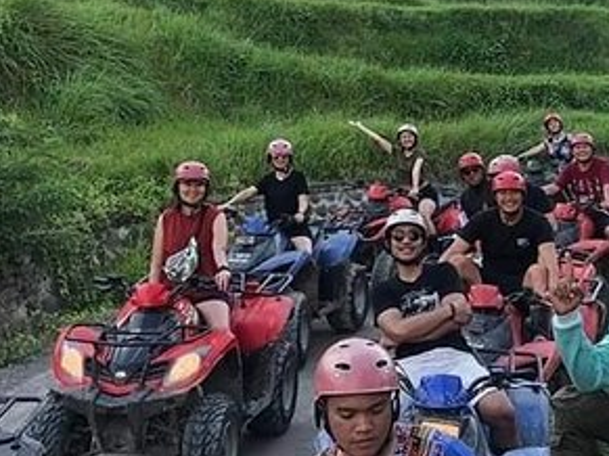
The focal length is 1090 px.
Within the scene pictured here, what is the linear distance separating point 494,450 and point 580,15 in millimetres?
19586

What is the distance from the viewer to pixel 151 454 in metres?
6.25

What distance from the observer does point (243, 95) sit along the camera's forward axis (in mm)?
17362

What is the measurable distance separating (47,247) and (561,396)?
7.30m

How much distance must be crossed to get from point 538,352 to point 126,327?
2.17 meters

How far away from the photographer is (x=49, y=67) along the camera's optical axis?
1518cm

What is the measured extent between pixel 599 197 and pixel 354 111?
849 centimetres

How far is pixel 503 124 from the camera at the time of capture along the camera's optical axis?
16787 mm

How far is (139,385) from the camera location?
5632 mm

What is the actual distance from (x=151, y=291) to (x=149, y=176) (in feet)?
23.5

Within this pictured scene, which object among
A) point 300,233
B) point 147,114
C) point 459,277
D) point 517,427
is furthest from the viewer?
point 147,114

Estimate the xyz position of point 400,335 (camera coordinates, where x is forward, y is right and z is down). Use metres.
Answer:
(5.16, 0.45, 0.51)

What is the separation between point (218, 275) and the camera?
6562 millimetres

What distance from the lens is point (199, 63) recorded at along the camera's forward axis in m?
17.4

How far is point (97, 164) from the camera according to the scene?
1301 centimetres

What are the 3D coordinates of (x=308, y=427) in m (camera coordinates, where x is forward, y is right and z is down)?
(7.28, 0.04, 1.30)

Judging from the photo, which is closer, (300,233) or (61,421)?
(61,421)

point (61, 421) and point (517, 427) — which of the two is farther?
point (61, 421)

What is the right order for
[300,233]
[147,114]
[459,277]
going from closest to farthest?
[459,277] → [300,233] → [147,114]

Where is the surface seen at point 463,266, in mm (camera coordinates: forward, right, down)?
(5902, 862, 213)

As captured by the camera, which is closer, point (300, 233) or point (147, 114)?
point (300, 233)

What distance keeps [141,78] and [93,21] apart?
4.17 feet

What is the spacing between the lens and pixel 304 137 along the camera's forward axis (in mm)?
15171
